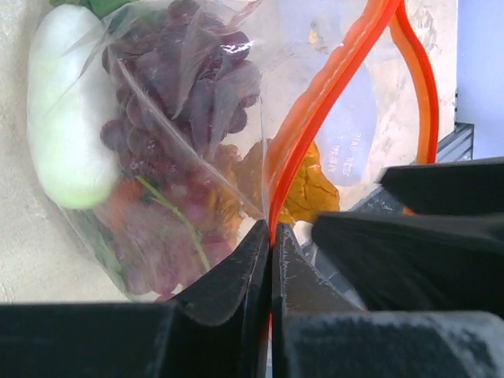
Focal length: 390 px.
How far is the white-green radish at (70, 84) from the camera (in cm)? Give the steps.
Real size ≈ 13.1 cm
Edges: (67, 4), (75, 208)
Size in the image = √((75 − 67)² + (208 − 4)²) = 204 px
Distance = focal length × real size / size in the image = 390 × 13.1 / 204 = 25.0 cm
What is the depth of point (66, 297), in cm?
31.9
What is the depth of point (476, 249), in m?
0.124
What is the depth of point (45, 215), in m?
0.294
